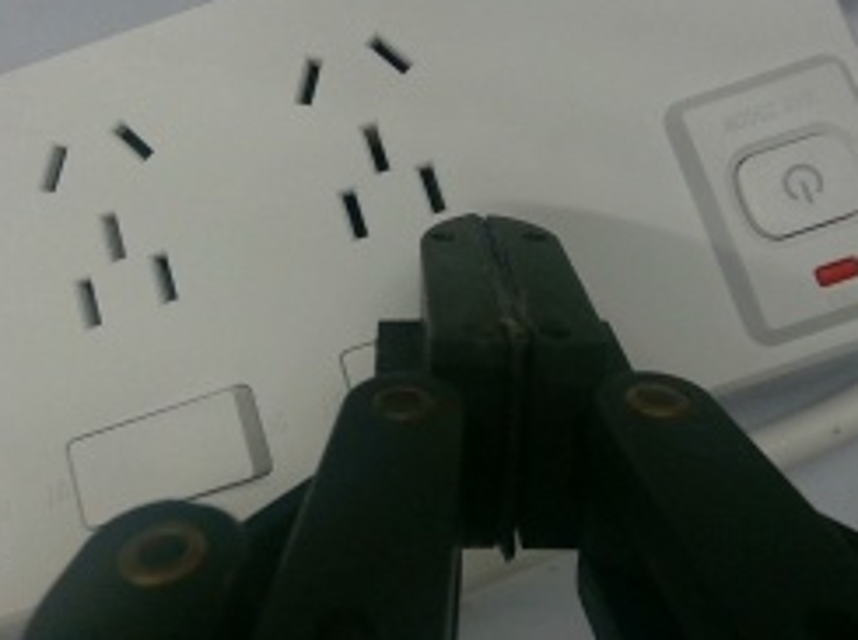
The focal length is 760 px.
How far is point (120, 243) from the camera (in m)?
0.121
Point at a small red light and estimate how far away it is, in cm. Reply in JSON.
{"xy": [835, 271], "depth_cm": 10.9}
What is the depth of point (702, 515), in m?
0.057
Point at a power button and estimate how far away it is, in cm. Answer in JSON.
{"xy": [800, 180], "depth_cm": 11.1}
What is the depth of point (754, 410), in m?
0.127
